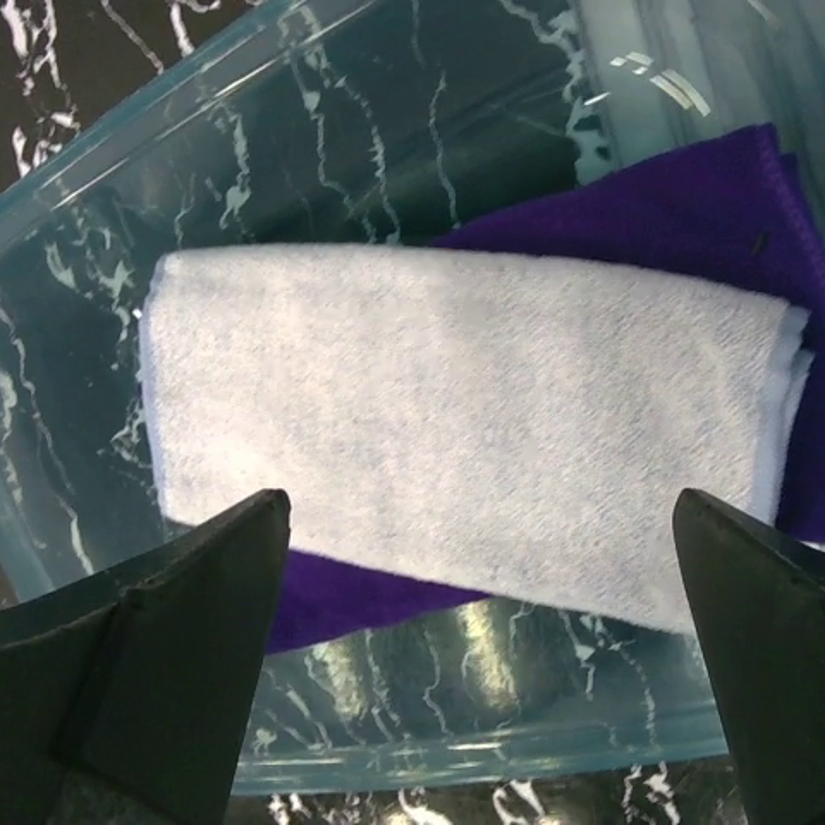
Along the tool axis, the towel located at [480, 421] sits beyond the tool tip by 2.8 in.
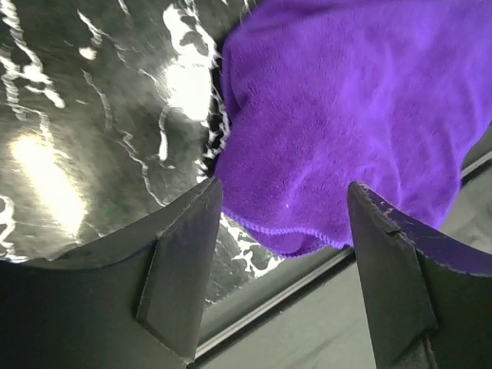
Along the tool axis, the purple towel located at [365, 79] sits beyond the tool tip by 5.2 in.
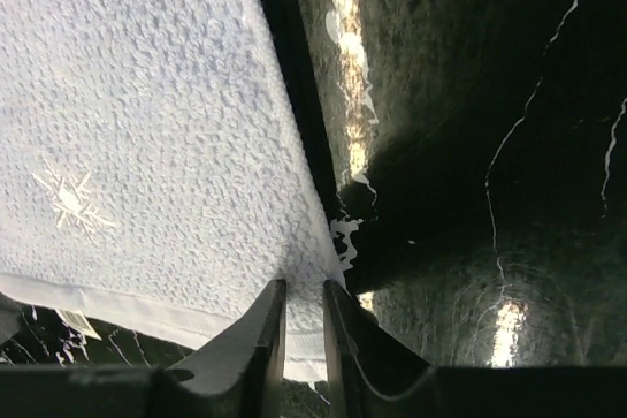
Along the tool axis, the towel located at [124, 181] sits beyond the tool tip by 1.5 in.
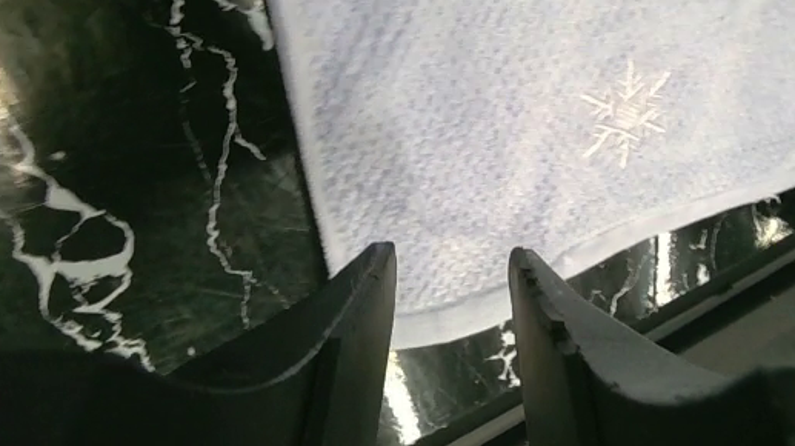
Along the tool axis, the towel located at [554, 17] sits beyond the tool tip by 3.5 in.
